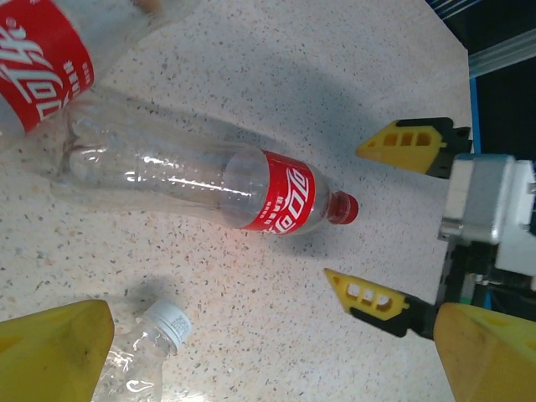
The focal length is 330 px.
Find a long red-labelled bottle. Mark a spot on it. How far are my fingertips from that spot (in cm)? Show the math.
Where the fingertips would meet: pixel (272, 320), depth ≈ 9.3 cm
Long red-labelled bottle: pixel (127, 161), depth ≈ 16.8 cm
Forward = object depth - fingertip depth = 16.8 - 9.3 = 7.5 cm
Right of the fingertips ≈ -7.4 cm
Down from the fingertips ≈ -5.5 cm
Distance = sqrt(forward^2 + right^2 + down^2) = sqrt(7.5^2 + (-7.4)^2 + (-5.5)^2) = 11.9 cm
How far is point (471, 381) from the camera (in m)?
0.078
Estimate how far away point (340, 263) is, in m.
0.351
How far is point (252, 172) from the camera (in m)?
0.212
